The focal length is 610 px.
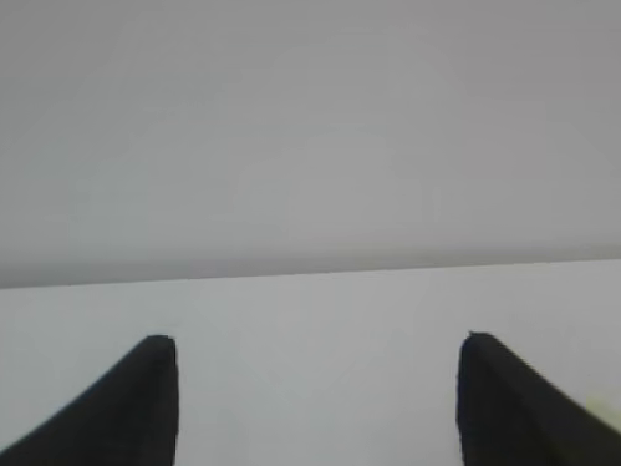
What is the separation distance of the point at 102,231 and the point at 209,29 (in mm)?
217

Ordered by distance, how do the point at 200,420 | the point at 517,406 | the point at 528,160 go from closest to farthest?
the point at 517,406 → the point at 200,420 → the point at 528,160

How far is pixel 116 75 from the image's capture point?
44.5 cm

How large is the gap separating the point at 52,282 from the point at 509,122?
43.7cm

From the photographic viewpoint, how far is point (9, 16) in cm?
40.9

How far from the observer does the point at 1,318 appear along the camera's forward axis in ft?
1.67

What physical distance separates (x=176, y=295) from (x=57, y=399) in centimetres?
13.1

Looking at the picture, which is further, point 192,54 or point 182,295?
point 182,295

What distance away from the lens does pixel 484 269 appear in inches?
23.21

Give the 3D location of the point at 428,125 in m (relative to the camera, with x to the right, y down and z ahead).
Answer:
(0.097, -0.089, 0.503)

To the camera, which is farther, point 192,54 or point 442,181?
point 442,181

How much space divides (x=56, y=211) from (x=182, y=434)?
0.741 feet

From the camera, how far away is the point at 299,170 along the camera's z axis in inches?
20.60

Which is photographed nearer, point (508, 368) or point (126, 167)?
point (508, 368)

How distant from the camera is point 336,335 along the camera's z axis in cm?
51.2

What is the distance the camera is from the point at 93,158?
493 millimetres

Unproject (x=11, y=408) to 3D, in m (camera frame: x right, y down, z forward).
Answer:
(-0.212, 0.124, 0.440)

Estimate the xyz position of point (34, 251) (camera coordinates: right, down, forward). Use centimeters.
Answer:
(-24.9, 1.6, 55.5)

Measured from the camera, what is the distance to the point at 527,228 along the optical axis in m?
0.60

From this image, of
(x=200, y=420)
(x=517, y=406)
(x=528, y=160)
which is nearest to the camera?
(x=517, y=406)

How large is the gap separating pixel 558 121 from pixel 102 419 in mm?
502

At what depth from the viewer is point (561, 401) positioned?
0.09 metres

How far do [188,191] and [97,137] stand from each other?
0.09 meters
